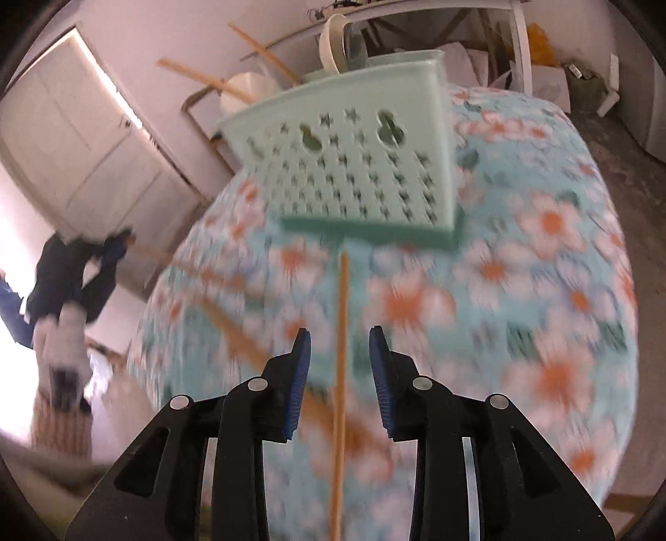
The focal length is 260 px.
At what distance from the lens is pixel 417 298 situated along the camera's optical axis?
173 millimetres

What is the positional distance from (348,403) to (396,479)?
0.196 ft

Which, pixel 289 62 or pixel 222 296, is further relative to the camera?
pixel 289 62

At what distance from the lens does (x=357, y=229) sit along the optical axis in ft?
0.707

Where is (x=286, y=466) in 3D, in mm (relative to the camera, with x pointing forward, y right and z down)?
(135, -37, 131)

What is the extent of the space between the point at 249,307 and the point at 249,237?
0.087m

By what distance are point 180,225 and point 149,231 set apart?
0.261 m

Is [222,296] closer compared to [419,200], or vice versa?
[419,200]

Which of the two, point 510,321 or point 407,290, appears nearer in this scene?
point 510,321

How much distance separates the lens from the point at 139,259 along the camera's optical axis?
1.345 meters

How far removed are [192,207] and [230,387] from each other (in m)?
1.859

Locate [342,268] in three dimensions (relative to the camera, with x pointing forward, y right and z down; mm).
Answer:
(205, 2, -5)

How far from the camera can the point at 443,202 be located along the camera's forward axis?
15.3 cm

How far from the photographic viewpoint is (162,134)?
1.093 meters

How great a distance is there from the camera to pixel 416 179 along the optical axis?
0.148m

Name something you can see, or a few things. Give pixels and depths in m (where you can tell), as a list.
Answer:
- basket [353, 166]: 0.161 m
- chopstick [342, 333]: 0.173 m
- door [83, 137]
- blurred person [70, 291]

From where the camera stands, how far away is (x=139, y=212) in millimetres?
1284

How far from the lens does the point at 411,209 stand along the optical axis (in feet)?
0.568
